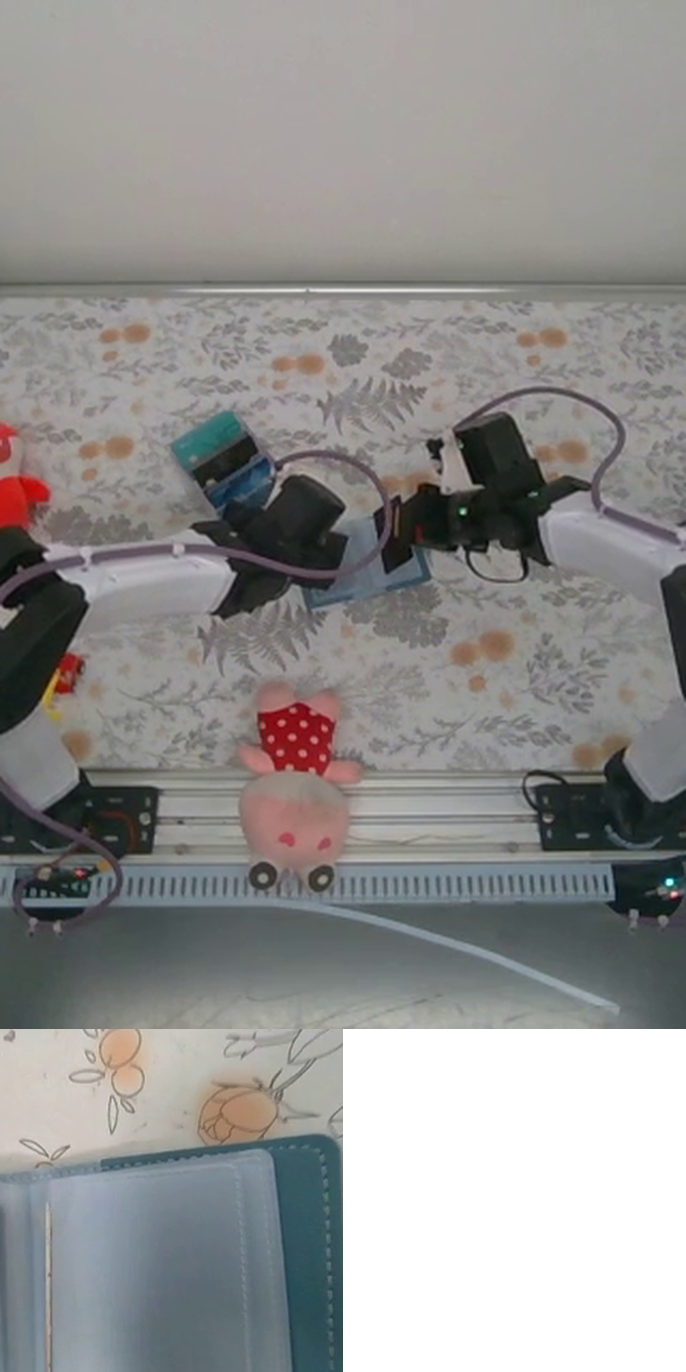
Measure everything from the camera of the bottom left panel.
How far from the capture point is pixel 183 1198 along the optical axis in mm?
145

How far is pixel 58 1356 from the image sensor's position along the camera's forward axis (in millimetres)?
160

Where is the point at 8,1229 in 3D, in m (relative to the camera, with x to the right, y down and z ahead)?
(-0.046, 0.008, 0.164)

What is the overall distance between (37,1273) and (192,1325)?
1.85 inches

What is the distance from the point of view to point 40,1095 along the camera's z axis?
0.577 ft

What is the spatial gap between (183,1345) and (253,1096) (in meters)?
0.061

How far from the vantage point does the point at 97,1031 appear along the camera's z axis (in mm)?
169

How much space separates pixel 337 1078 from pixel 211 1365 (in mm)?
70

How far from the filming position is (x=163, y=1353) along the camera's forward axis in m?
0.148

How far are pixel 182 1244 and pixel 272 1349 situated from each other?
31mm

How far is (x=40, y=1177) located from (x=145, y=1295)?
0.047m

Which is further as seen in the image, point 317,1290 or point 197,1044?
point 197,1044

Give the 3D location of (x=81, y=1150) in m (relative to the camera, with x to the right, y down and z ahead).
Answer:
(-0.025, -0.014, 0.169)

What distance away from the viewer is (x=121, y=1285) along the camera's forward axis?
15.3 cm

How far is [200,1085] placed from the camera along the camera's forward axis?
15.6 centimetres

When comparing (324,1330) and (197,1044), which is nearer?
(324,1330)

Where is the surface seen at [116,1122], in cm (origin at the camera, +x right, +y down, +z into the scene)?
(-1.5, -2.1, 16.5)

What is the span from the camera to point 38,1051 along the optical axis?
0.580 feet

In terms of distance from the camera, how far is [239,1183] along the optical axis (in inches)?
5.47
